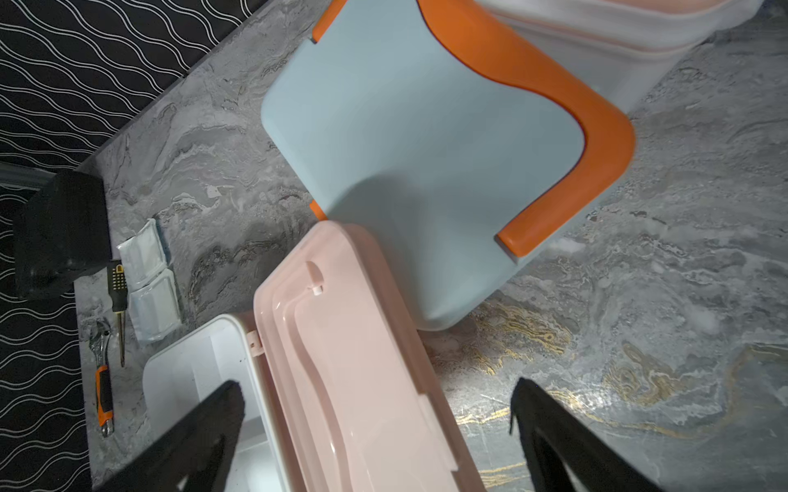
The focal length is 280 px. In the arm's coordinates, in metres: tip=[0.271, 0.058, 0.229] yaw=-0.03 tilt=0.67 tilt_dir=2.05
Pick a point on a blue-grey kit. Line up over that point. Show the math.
Blue-grey kit: at (405, 140)
Going straight down, the gripper lands at: (419, 356)
Gap right in the image ≈ -0.012 m
Gap up in the image ≈ 0.117 m
Image right, in the arm's axes = (cos(yaw), sin(yaw)) = (cos(-0.03), sin(-0.03)) = (1.000, -0.030)
Image up, in the arm's axes = (-sin(yaw), cos(yaw)) = (0.030, 1.000)
Move = gap right × image right + gap up × image up = -0.012 × (1.000, -0.030) + 0.117 × (0.030, 1.000) = (-0.008, 0.117) m
Goal = tip + move = (0.271, 0.058) + (-0.008, 0.117) = (0.263, 0.175) m
Length of the move = √((-0.008)² + 0.117²) = 0.117 m
Already lined up (within 0.02 m)? 0.117 ≥ 0.02, so no
